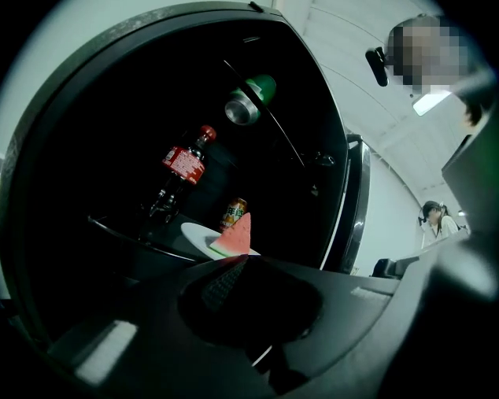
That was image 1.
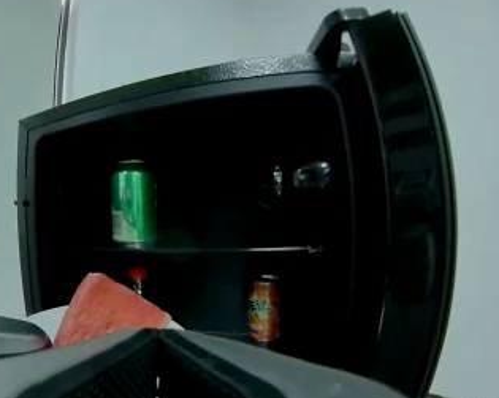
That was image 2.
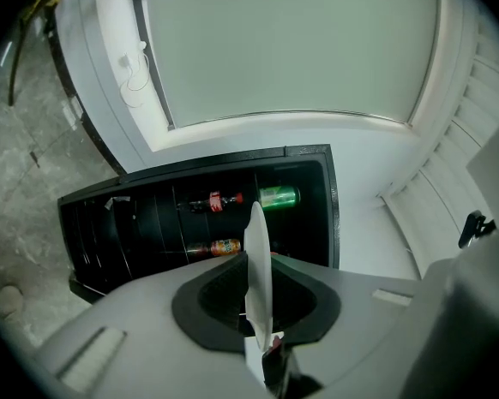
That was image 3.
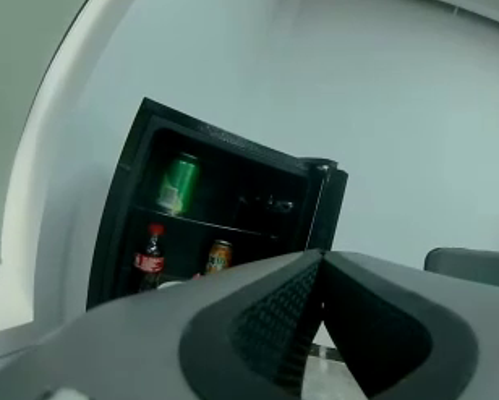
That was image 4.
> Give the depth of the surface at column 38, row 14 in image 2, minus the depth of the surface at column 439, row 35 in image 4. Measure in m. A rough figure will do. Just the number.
-0.64
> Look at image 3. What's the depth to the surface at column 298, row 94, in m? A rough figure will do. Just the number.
0.57
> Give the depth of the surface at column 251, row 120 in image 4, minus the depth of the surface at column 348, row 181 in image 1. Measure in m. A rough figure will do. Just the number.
1.30
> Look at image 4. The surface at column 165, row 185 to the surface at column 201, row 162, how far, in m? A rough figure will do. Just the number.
0.08
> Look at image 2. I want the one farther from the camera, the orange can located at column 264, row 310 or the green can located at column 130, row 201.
orange can
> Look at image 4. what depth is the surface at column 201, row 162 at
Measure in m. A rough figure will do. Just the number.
0.50
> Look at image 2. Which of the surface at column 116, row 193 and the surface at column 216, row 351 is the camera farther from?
surface at column 116, row 193
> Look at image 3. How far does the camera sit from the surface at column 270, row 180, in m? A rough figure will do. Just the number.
0.35
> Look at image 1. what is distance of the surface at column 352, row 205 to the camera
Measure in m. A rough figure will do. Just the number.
0.20
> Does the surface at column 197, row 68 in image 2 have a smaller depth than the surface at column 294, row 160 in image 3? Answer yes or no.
yes
